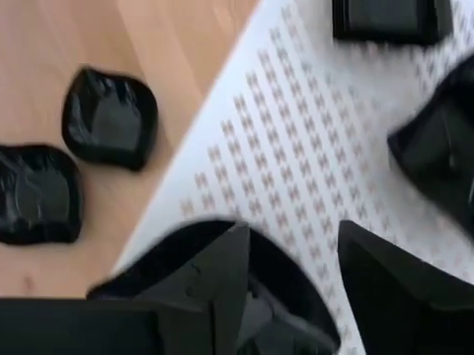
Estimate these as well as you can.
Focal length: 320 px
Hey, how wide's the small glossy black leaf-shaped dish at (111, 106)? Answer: Approximately 0.084m.
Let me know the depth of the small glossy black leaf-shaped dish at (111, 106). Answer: Approximately 0.293m.
